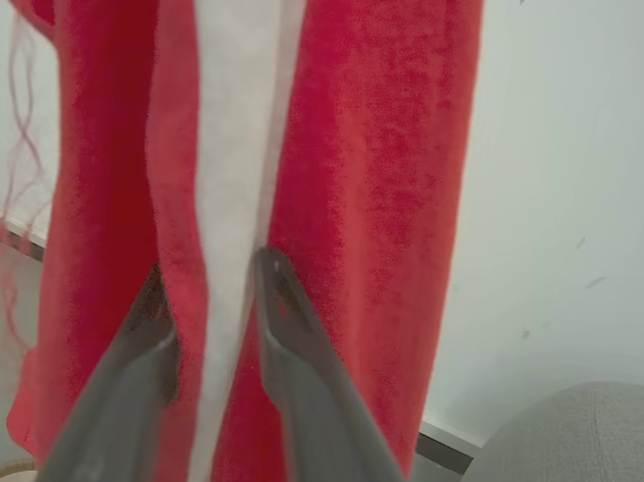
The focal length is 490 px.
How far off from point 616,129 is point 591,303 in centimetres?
19.1

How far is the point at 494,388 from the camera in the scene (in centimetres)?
64.5

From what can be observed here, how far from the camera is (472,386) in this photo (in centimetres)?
65.4

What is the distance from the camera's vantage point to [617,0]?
461 millimetres

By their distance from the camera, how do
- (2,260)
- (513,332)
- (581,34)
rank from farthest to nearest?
(2,260) → (513,332) → (581,34)

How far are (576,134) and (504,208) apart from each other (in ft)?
0.33

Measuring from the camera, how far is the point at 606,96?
1.617 feet

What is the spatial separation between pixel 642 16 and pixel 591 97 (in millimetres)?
77

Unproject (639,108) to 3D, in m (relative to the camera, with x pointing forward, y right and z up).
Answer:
(0.489, 0.296, 0.125)

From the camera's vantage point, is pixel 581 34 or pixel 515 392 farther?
pixel 515 392

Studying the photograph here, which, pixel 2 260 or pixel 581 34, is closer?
pixel 581 34

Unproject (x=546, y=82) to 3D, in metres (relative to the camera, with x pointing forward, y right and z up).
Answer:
(0.503, 0.217, 0.155)

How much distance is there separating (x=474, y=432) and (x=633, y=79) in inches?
18.28

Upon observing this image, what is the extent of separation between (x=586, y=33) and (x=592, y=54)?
2.0 cm

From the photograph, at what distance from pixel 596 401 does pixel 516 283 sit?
0.18 meters

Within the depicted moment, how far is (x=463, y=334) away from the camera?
631 mm

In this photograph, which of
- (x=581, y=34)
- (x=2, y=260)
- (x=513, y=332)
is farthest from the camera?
(x=2, y=260)

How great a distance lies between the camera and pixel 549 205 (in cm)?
54.5

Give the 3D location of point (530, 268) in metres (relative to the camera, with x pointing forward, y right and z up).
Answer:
(0.576, 0.232, -0.032)

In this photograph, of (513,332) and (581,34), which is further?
(513,332)

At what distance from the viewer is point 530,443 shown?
44.0 centimetres

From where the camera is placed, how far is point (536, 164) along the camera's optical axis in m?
0.53

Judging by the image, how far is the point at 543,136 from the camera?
52.2 cm
